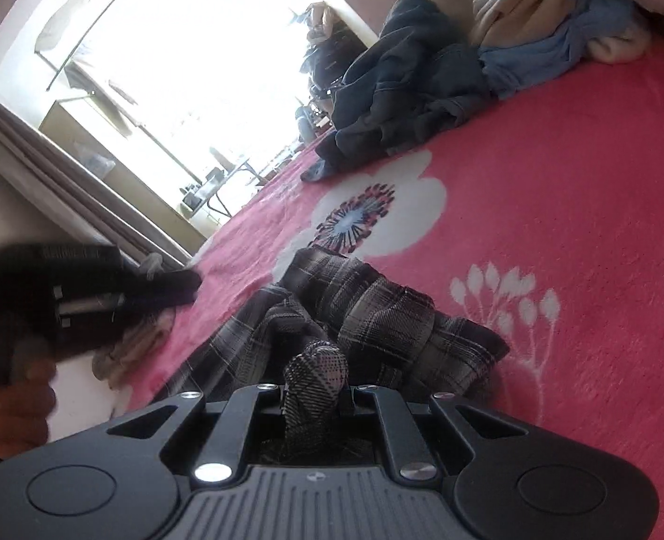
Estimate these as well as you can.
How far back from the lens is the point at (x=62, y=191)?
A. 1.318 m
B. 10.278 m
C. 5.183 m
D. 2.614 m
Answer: A
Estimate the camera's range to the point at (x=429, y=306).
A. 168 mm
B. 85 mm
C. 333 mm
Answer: A
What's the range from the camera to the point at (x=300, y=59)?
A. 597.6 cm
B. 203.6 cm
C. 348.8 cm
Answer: B
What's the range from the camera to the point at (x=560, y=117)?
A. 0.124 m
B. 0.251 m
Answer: B
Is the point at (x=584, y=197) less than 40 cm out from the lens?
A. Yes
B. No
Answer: A
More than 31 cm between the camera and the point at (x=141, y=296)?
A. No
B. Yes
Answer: A
